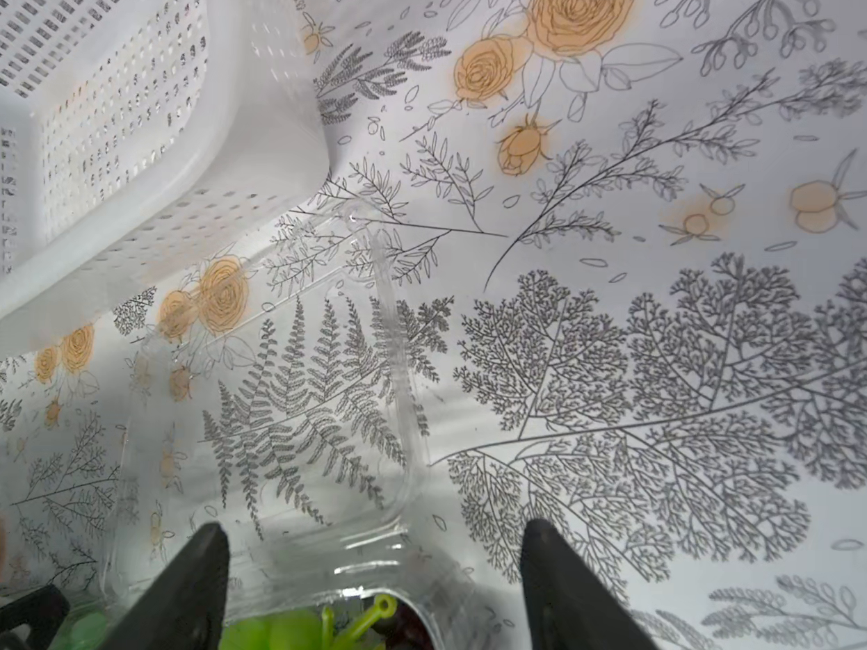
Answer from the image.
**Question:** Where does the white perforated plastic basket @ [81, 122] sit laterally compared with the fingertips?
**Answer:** left by 0.225 meters

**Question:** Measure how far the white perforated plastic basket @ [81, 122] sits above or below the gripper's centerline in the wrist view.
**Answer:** up by 0.029 meters

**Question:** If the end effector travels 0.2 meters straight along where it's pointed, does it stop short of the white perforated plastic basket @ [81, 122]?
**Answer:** yes

